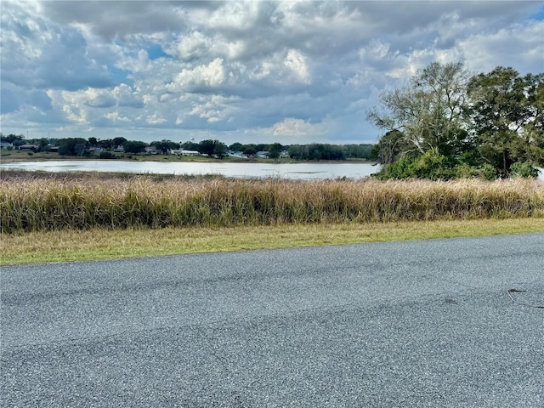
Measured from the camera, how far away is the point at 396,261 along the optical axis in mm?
6238

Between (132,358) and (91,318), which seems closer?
(132,358)

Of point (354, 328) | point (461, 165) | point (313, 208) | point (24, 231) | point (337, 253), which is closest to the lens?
point (354, 328)

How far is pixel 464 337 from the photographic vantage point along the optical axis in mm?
3451

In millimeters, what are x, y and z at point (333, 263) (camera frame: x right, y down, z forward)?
(955, 929, 6051)

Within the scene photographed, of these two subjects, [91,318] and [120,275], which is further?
[120,275]

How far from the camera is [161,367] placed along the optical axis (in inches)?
113

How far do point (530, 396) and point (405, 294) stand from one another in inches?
78.1

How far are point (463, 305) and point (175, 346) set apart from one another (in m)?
3.06

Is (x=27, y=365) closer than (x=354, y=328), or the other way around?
(x=27, y=365)

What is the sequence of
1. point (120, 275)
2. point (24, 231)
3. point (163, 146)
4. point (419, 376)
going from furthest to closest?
point (163, 146)
point (24, 231)
point (120, 275)
point (419, 376)

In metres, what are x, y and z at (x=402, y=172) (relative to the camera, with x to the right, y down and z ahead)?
(8.12, -1.93, 24.30)

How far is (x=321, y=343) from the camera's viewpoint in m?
3.27

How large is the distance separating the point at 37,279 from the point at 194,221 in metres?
5.34

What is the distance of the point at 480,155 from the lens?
36469 millimetres

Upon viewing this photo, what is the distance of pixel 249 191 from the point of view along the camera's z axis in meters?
11.1

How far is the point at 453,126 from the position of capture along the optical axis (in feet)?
118

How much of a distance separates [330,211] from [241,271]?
6417mm

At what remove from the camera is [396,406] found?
8.09 feet

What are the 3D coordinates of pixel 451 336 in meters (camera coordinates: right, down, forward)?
(1.60, 1.18, 3.48)

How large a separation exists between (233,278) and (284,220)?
5821 mm

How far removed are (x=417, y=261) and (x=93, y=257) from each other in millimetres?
5184

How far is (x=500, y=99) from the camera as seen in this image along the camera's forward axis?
34.3 m
